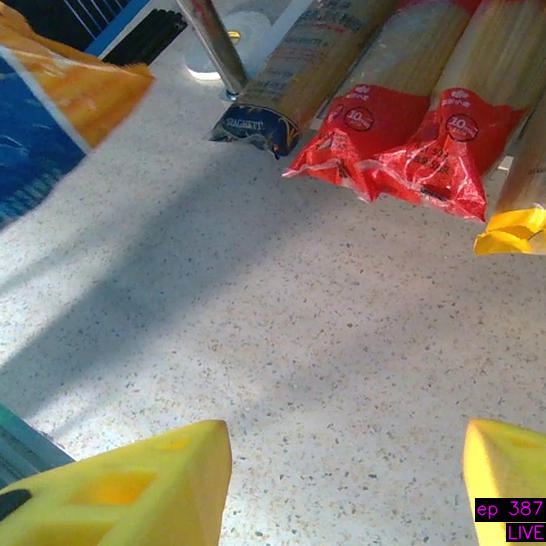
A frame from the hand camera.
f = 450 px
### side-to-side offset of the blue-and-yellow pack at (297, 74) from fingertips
left 38 mm

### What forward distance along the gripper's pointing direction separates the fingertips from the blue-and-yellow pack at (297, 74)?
about 332 mm

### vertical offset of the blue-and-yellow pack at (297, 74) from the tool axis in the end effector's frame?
up 61 mm

